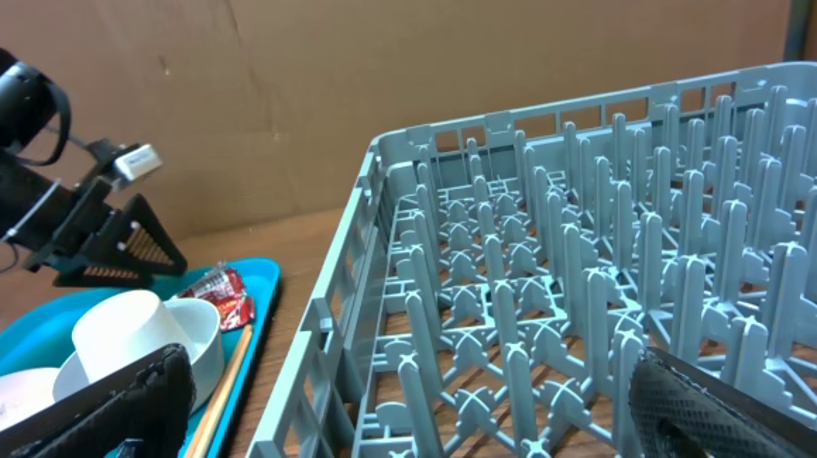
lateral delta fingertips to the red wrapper Something like 17.5 cm left.
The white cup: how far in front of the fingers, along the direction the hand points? 17.8 cm forward.
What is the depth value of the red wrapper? Depth: 41.8 cm.
